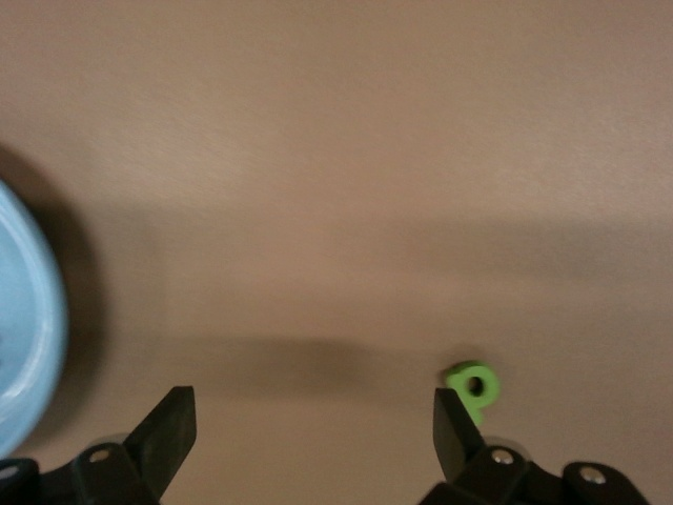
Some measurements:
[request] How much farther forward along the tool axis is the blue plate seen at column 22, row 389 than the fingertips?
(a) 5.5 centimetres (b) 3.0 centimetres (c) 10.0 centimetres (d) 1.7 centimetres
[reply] (a) 5.5 centimetres
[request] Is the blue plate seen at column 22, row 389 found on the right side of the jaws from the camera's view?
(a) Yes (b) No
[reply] (b) No
